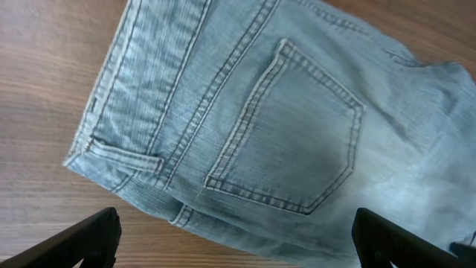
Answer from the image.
side offset from the jaws to the denim shorts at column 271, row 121 (m; count left as positive) = -0.03
the stitched back pocket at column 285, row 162 distance from fingertips (m) = 0.13
fingers to the denim shorts forward along the approach axis (m) = 0.12
